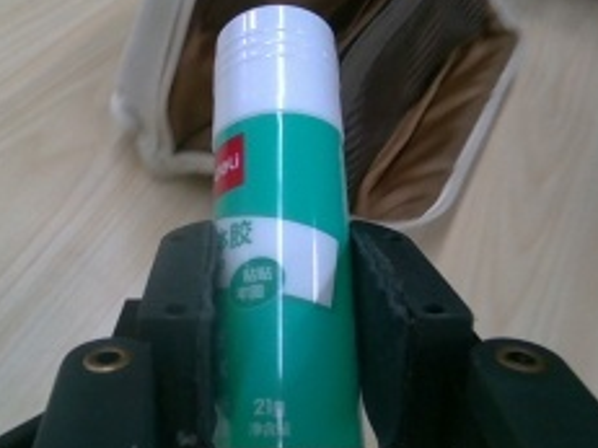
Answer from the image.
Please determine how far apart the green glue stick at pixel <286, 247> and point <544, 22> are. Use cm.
~32.8 cm
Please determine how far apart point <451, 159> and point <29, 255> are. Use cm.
~16.3 cm
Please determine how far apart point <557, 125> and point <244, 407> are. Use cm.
~26.3 cm
